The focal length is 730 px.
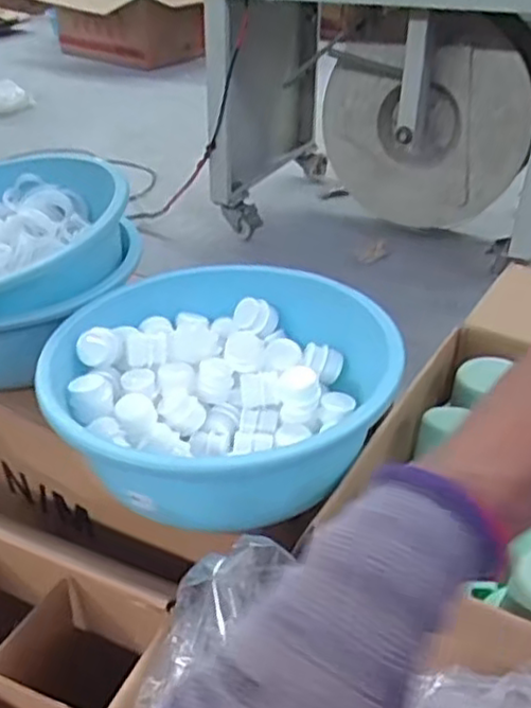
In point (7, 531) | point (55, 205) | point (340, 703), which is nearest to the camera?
point (340, 703)

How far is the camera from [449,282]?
1.603 metres

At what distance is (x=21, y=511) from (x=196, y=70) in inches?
83.29

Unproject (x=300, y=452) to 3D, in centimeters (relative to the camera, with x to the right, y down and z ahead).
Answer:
(3.0, 8.5, 63.0)

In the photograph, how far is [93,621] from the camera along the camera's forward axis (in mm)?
700

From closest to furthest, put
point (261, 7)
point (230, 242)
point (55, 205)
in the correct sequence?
point (55, 205) → point (261, 7) → point (230, 242)

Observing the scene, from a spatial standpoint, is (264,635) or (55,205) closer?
(264,635)

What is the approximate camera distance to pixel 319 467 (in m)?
0.655

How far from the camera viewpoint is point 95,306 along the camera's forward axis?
32.27 inches

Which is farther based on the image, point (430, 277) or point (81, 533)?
point (430, 277)

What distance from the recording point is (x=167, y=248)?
1.828 metres

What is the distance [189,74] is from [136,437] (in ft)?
7.481

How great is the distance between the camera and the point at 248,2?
156.4 centimetres

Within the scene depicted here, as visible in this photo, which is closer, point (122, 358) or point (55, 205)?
point (122, 358)

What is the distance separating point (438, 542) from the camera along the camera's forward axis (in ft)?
0.682

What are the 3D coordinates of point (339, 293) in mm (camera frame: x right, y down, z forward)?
(83, -68, 833)

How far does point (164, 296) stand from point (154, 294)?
1.3cm

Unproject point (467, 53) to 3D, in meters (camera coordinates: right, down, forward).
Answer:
(0.399, -0.595, 1.507)

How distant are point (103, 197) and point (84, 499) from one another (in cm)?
44.9

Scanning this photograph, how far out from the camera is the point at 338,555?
214 mm

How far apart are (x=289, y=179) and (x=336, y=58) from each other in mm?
444

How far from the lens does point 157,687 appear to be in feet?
1.798

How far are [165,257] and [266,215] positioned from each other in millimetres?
391
